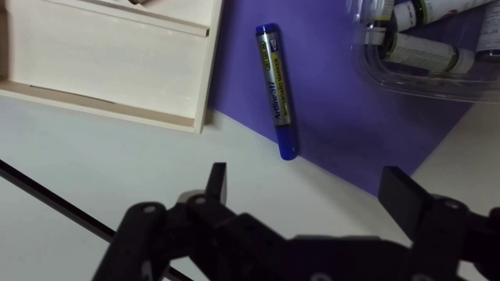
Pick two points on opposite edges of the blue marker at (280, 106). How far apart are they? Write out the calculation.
Real size ≈ 12.7 cm
Opposite edges: (265, 24), (291, 159)
Size in the image = sqrt((291 - 265)^2 + (159 - 24)^2) = 137 px
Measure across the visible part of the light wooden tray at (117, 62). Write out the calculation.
Real size ≈ 18.7 cm
Opposite edges: (9, 33), (211, 66)
Size in the image = sqrt((211 - 9)^2 + (66 - 33)^2) = 205 px
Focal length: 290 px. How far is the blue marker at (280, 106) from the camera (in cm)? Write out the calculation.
Depth = focal length * real size / size in the image = 290 * 12.7 / 137 = 26.9 cm
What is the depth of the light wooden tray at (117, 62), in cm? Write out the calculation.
Depth = focal length * real size / size in the image = 290 * 18.7 / 205 = 26.5 cm
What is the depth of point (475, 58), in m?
0.243
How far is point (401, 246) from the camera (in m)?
0.096
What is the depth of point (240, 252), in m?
0.086
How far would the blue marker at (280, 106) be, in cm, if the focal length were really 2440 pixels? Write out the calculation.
Depth = focal length * real size / size in the image = 2440 * 12.7 / 137 = 226.2 cm
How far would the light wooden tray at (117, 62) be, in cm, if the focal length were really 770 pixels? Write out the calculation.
Depth = focal length * real size / size in the image = 770 * 18.7 / 205 = 70.2 cm
